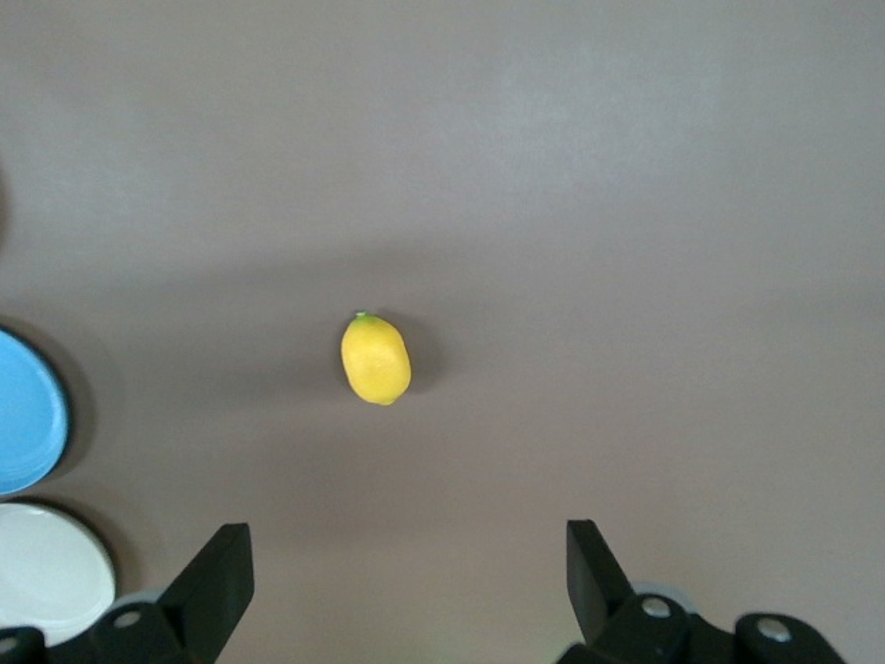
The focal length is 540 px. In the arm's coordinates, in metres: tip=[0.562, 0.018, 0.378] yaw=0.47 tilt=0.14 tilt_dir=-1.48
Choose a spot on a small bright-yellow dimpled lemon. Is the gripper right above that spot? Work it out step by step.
Small bright-yellow dimpled lemon: pixel (374, 346)
Where the gripper would land: (451, 299)
Gap right in the image ≈ -0.070 m
Gap up in the image ≈ -0.034 m
Image right, in the arm's axes = (cos(yaw), sin(yaw)) = (cos(0.47), sin(0.47)) = (0.892, 0.453)
Image up, in the arm's axes = (-sin(yaw), cos(yaw)) = (-0.453, 0.892)
Move = gap right × image right + gap up × image up = -0.070 × (0.892, 0.453) + (-0.034) × (-0.453, 0.892) = (-0.047, -0.062) m
Target = tip + move = (0.562, 0.018) + (-0.047, -0.062) = (0.515, -0.044) m
Length of the move = √((-0.047)² + (-0.062)²) = 0.078 m
Lined up (within 0.02 m)? 0.078 ≥ 0.02, so no
